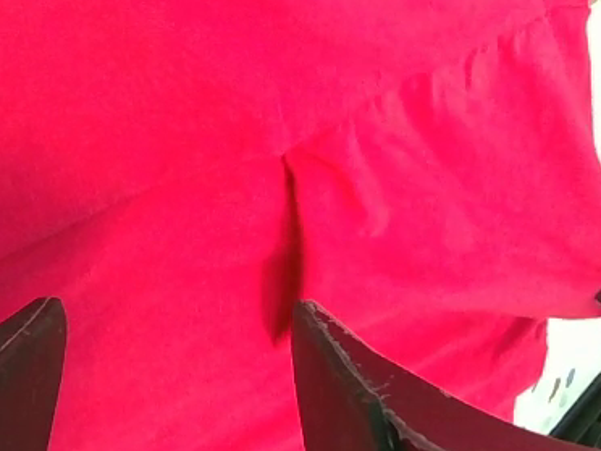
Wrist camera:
**Question:** Along the approach vector, what's the offset from the TCP to the crimson cloth at (180, 76)? Report lengths in inches. Tell me briefly.
**Answer:** 2.7 inches or so.

